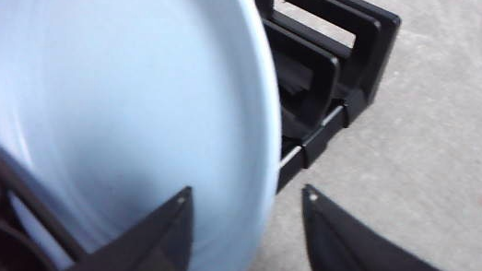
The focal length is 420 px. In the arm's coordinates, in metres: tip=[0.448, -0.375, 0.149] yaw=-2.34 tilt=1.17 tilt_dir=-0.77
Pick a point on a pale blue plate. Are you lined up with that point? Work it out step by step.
Pale blue plate: pixel (132, 77)
Where the gripper would land if it went straight down: (248, 210)
Offset right in the picture ≈ -0.051 m
Offset up in the picture ≈ 0.067 m
Picture right, in the arm's axes = (cos(yaw), sin(yaw)) = (cos(-2.34), sin(-2.34)) = (-0.696, -0.718)
Picture up, in the arm's axes = (-sin(yaw), cos(yaw)) = (0.718, -0.696)
Move = offset right × picture right + offset up × picture up = -0.051 × (-0.696, -0.718) + 0.067 × (0.718, -0.696) = (0.084, -0.010) m
Goal = tip + move = (0.448, -0.375) + (0.084, -0.010) = (0.532, -0.385) m
Length of the move = √(0.084² + (-0.010)²) = 0.085 m
Lined up (within 0.02 m)? 0.085 ≥ 0.02, so no
